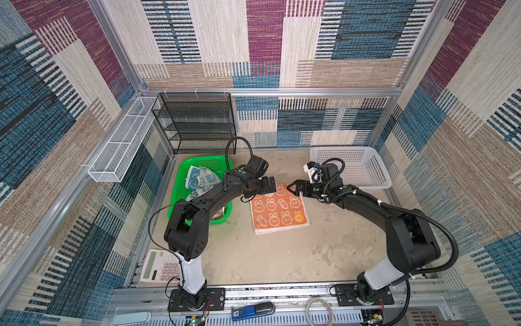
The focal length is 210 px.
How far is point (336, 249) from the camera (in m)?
0.862
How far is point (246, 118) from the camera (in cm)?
111.0
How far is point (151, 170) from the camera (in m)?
1.054
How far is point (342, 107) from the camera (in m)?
1.065
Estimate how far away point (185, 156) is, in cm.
123.7
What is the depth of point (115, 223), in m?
0.794
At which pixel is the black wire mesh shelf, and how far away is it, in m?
(191, 123), 1.114 m
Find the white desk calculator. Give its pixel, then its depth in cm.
(159, 266), 80.6 cm
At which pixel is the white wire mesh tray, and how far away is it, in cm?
(113, 164), 71.6 cm
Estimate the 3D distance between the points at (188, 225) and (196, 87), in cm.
67.3
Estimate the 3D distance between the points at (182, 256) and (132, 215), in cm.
51.4
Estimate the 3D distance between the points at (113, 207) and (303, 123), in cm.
95.5
